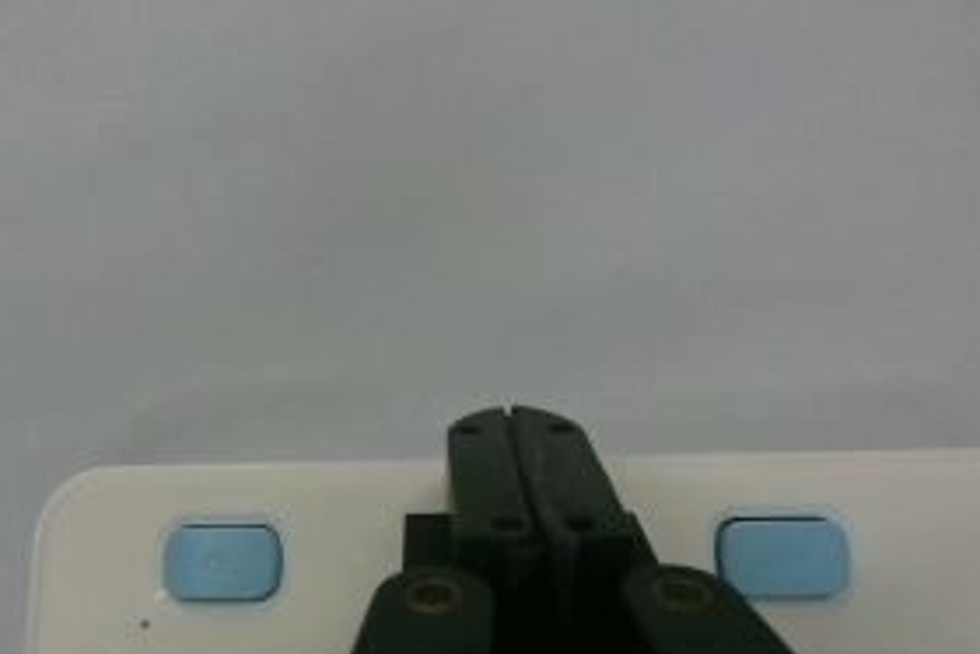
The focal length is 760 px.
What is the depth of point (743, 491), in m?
0.12
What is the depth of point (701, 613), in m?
0.07
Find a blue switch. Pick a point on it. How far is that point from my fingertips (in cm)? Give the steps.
Where the fingertips would meet: pixel (513, 470), depth ≈ 11.4 cm
Blue switch: pixel (222, 557), depth ≈ 11.8 cm
Forward = object depth - fingertip depth = 11.8 - 11.4 = 0.4 cm
Right of the fingertips ≈ -4.5 cm
Down from the fingertips ≈ 1.4 cm
Distance = √(forward² + right² + down²) = √(0.4² + (-4.5)² + 1.4²) = 4.7 cm
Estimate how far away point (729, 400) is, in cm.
14.7
